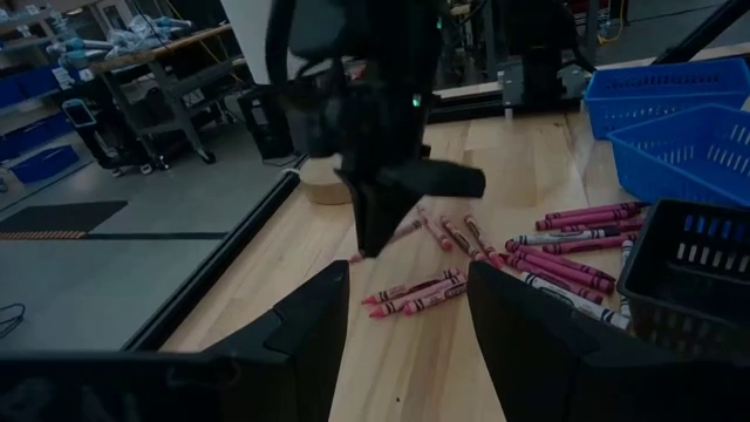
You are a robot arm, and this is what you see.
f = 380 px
### Would the part of the black basket at [683, 283] be in the half of this photo touching the neighbouring image if the neighbour went on the right?
Yes

### Suppose a check flags an error unless the thin crayon at [611, 242] sits right of the gripper from the camera's view. Would the check pass?
Yes

### If the black basket at [683, 283] were pushed sideways toward the image's middle, would it go left or right?
Left

